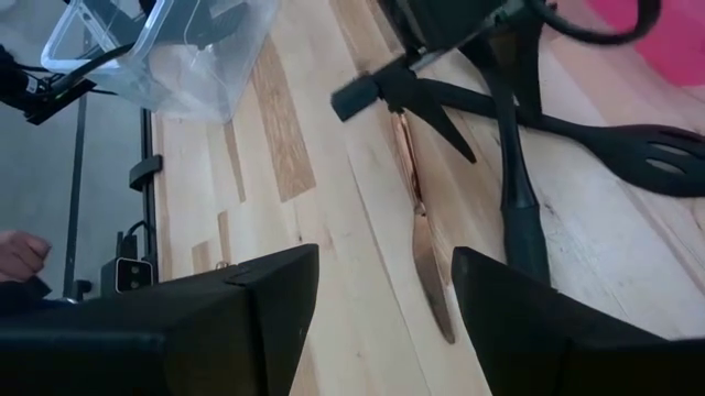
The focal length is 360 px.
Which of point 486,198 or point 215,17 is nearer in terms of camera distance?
point 486,198

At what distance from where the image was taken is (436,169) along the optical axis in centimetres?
33.7

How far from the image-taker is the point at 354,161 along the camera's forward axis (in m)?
0.376

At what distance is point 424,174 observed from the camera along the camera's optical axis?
1.114ft

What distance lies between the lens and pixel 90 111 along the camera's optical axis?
2.211m

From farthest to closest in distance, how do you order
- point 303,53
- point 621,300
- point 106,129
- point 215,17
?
point 106,129, point 303,53, point 215,17, point 621,300

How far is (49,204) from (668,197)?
8.823 feet

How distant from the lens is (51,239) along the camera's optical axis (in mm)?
1949

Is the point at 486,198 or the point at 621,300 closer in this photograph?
the point at 621,300

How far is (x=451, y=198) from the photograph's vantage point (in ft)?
1.057

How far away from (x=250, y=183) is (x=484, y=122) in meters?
0.264

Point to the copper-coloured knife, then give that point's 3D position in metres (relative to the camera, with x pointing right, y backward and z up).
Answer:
(424, 238), at (0.064, -0.319, -0.034)

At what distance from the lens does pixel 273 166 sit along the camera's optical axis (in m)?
0.416

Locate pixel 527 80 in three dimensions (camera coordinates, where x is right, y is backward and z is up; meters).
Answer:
(0.117, -0.240, 0.080)

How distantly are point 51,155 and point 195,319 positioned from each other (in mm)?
2884

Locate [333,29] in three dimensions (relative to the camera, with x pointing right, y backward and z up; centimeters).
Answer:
(-2.5, -45.3, 21.7)

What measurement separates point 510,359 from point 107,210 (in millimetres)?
2195

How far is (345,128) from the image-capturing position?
0.395 meters
